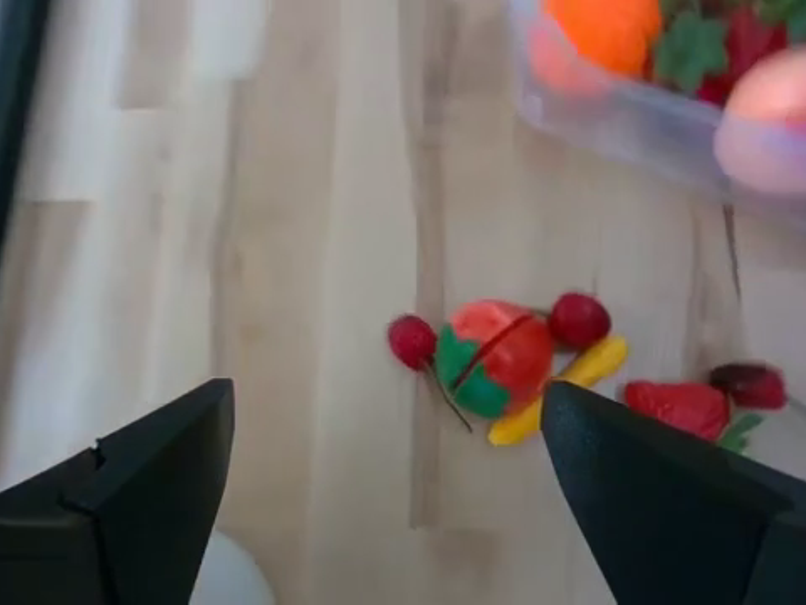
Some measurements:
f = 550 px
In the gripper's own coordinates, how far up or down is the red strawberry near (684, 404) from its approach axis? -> down 4.2 centimetres
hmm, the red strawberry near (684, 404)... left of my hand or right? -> right
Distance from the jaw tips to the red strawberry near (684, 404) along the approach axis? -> 7.2 centimetres
